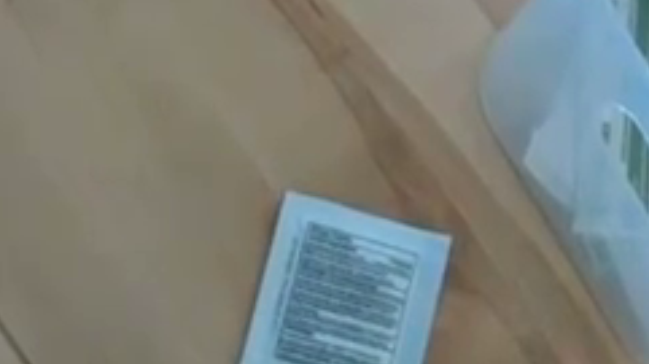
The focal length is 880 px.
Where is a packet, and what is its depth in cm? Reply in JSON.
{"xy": [346, 295], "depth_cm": 25.4}
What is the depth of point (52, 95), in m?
0.252
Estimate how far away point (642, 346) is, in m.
0.258
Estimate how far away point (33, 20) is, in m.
0.253
